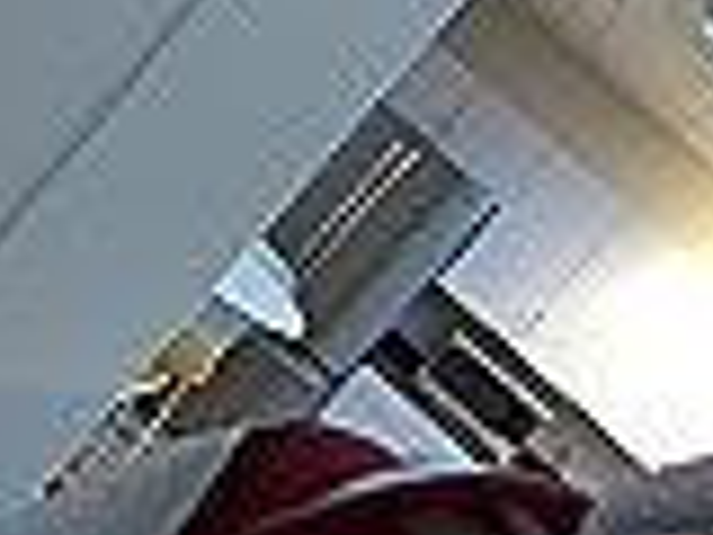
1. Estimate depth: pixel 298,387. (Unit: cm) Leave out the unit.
391.3
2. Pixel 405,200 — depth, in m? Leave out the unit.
4.022
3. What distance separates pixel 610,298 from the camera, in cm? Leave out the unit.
410.4
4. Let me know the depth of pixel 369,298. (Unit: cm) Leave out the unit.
395.8
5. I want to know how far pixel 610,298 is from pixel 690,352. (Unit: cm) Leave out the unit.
47.2
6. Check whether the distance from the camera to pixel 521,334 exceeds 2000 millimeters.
Yep
